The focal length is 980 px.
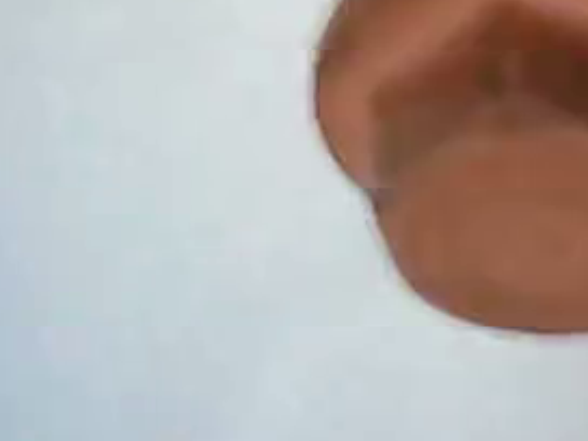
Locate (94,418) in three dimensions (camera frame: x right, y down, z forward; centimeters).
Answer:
(-3.7, 3.6, 18.7)

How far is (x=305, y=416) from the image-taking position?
0.187 meters

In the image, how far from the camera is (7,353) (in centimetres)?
17.5

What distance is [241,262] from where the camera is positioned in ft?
0.527

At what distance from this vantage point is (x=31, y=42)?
0.132m

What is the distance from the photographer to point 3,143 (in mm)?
144

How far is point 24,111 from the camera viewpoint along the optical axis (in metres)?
0.140

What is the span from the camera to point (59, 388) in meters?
0.181

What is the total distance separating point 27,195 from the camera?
15.1cm

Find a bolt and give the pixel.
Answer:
(552, 132)
